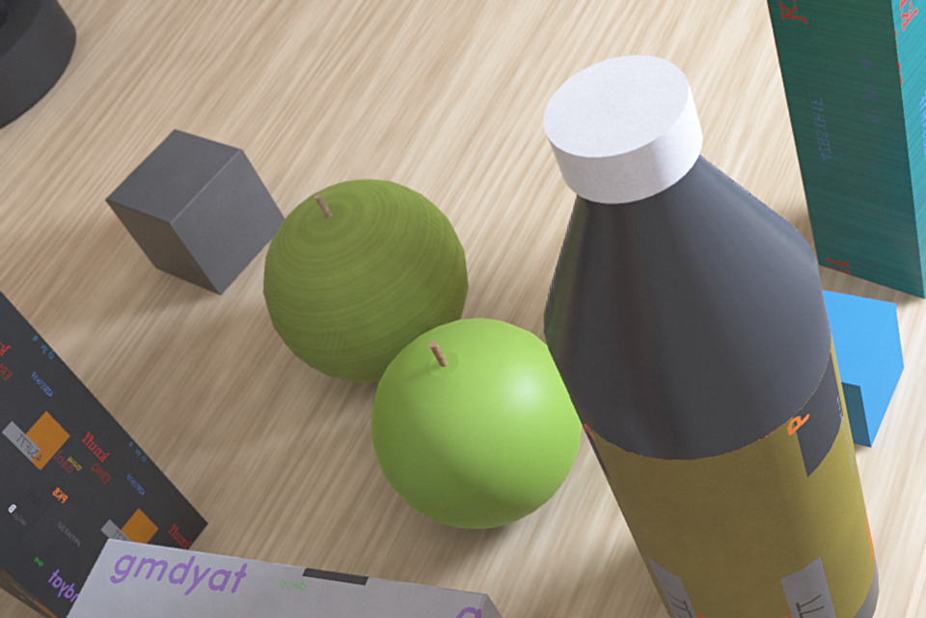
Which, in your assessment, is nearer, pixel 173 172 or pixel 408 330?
pixel 408 330

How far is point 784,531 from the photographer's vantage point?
1.042ft

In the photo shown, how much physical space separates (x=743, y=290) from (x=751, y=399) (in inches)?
1.00

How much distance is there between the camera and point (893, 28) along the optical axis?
1.184ft

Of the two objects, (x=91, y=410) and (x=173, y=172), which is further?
(x=173, y=172)

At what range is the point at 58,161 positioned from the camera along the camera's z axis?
691mm

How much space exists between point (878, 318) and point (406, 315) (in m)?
0.162

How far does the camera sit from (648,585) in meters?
0.409

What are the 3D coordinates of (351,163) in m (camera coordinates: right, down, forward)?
(-0.053, -0.069, 0.604)

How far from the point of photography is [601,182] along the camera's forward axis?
25.4 cm

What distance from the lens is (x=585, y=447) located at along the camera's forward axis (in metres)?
0.452

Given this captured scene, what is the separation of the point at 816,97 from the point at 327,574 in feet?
0.690

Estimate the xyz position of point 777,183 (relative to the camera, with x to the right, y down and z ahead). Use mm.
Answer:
(124, -49, 504)

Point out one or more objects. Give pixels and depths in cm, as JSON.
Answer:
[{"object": "bottle", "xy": [701, 361], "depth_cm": 27.3}]

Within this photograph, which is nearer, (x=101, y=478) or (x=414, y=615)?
(x=414, y=615)

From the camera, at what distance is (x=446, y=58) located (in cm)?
63.3

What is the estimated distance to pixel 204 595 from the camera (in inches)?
14.26

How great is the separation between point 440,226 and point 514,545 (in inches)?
4.75
